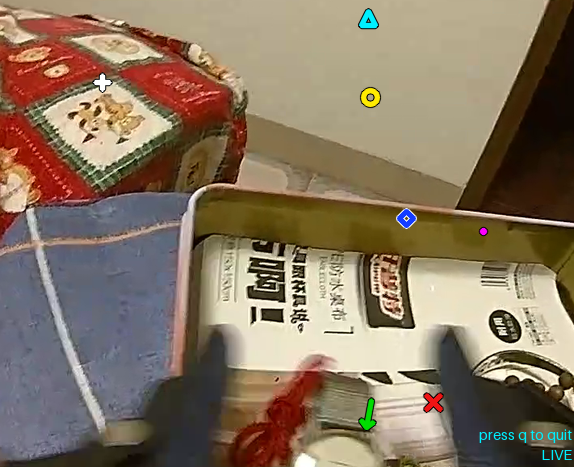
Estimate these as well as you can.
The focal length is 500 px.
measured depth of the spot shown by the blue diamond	20.1cm
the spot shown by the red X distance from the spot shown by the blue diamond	7.6cm
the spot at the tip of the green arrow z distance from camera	15.9cm
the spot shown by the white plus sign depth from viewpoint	33.9cm
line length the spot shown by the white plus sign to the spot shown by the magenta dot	28.2cm
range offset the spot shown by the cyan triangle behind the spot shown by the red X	95.6cm
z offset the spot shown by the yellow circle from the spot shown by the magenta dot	105.4cm
